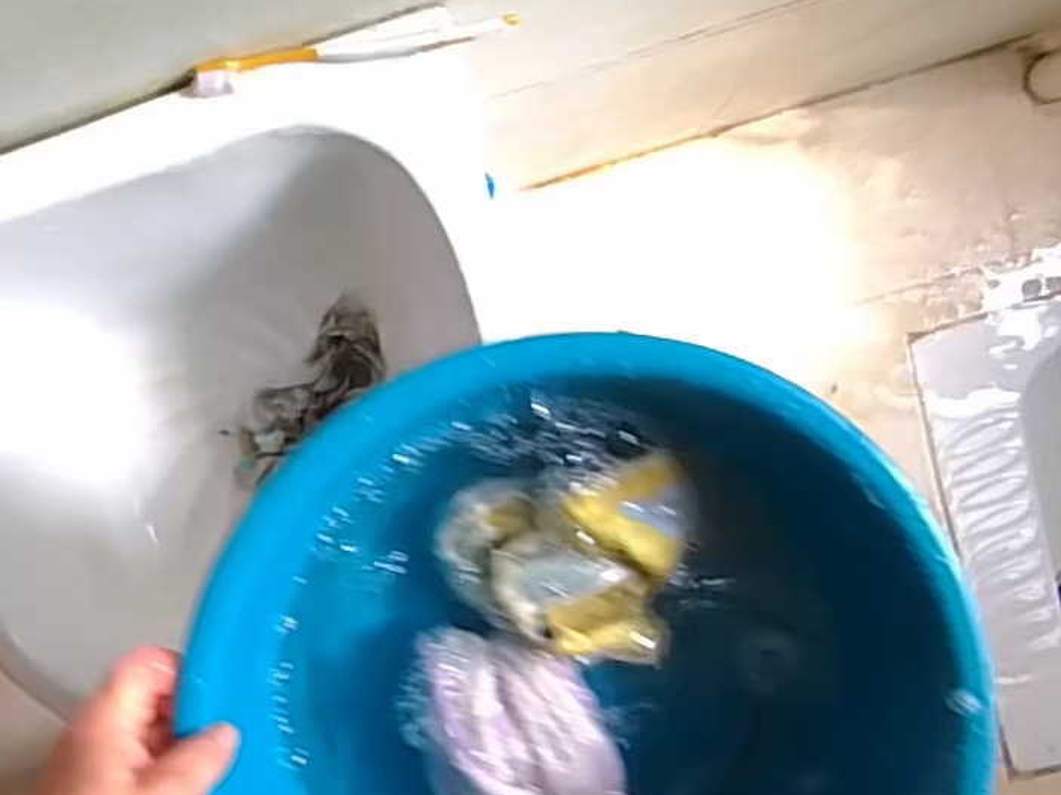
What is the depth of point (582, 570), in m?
0.43
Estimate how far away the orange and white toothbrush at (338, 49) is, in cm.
47.7
